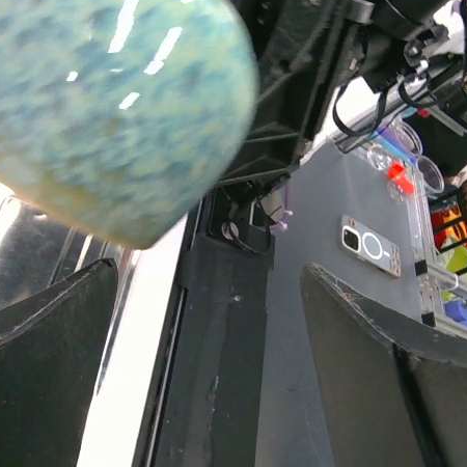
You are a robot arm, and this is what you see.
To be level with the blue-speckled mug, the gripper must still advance 1.3 centimeters.
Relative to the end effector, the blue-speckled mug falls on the left.
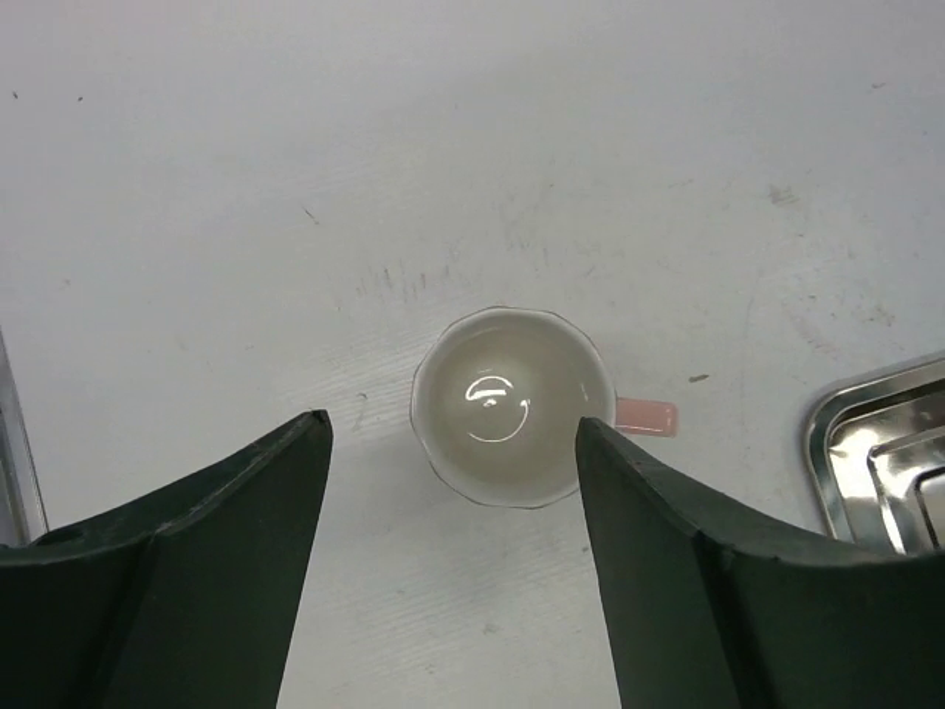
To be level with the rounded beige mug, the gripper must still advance 13.1 centimeters.
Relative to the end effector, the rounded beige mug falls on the right.
